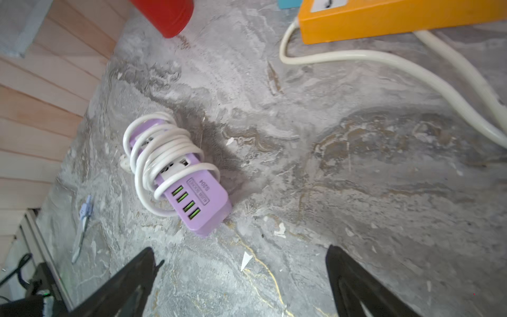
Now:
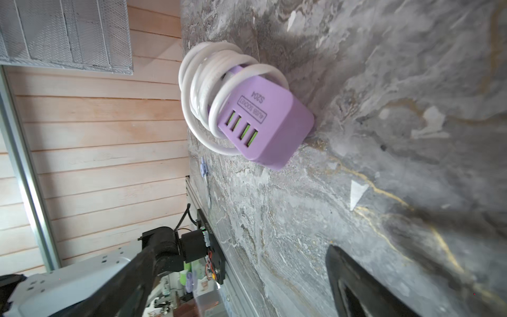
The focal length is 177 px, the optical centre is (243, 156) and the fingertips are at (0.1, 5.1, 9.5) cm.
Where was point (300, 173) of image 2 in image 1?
[212, 240]
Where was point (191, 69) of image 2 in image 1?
[156, 140]
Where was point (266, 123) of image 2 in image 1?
[208, 206]
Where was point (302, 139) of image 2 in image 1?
[223, 219]
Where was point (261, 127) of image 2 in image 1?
[204, 208]
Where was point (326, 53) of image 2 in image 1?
[245, 173]
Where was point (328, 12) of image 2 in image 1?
[250, 153]
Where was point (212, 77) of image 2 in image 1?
[173, 155]
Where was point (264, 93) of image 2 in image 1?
[209, 184]
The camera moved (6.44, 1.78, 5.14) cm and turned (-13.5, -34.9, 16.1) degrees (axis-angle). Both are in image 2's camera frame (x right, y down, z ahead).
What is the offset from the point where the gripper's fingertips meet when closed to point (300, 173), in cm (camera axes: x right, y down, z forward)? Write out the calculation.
Match in image 1: (212, 240)
Lens distortion: small
With the camera's turn undone = (212, 240) rotated by (13.5, 34.9, -16.1) degrees = (343, 189)
Shift in x = 343 − 300 = 43 px
Pixels from centre = 343 − 243 = 100 px
Depth = (focal length × move right − pixels from centre × move ahead) / shift = (177 × 6.44 − 100 × 5.14) / 43 = (1139.88 − 514) / 43 = 625.88 / 43 = 14.6 cm
Right of the camera = (x − centre x) × depth / focal length = (300 − 243) × 14.6 / 177 = 4.7 cm
Down from the camera = (y − centre y) × depth / focal length = (173 − 156) × 14.6 / 177 = 1.4 cm
From the fingertips = (right, down, depth) − fingertips = (4.7, 1.4, 14.6) − (0.1, 5.1, 9.5) = (4.6, -3.7, 5.1) cm
Would closing now pinch that exact spot? no
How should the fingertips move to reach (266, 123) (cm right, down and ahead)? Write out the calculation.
Match in image 1: (208, 206)
Lens distortion: small
With the camera's turn undone = (208, 206) rotated by (13.5, 34.9, -16.1) degrees = (330, 157)
Shift in x = 330 − 266 = 64 px
Pixels from centre = 330 − 243 = 87 px
Depth = (focal length × move right − pixels from centre × move ahead) / shift = (177 × 6.44 − 87 × 5.14) / 64 = (1139.88 − 447.18) / 64 = 692.7 / 64 = 10.8 cm
Right of the camera = (x − centre x) × depth / focal length = (266 − 243) × 10.8 / 177 = 1.4 cm
Down from the camera = (y − centre y) × depth / focal length = (123 − 156) × 10.8 / 177 = -2.0 cm
From the fingertips = (right, down, depth) − fingertips = (1.4, -2.0, 10.8) − (0.1, 5.1, 9.5) = (1.3, -7.1, 1.3) cm
Would closing now pinch that exact spot? no
